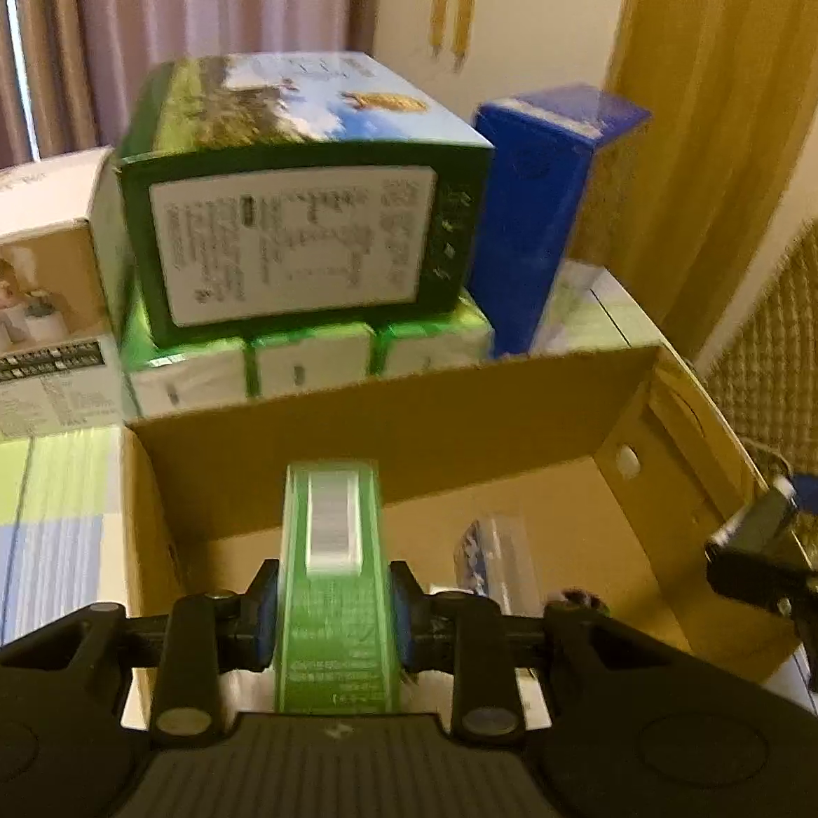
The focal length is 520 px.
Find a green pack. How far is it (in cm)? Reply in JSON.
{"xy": [338, 659], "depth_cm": 10.6}
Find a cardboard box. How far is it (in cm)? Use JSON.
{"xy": [548, 137], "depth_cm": 28.3}
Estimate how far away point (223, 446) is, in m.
0.258
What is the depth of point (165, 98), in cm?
27.9
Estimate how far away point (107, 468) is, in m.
0.367
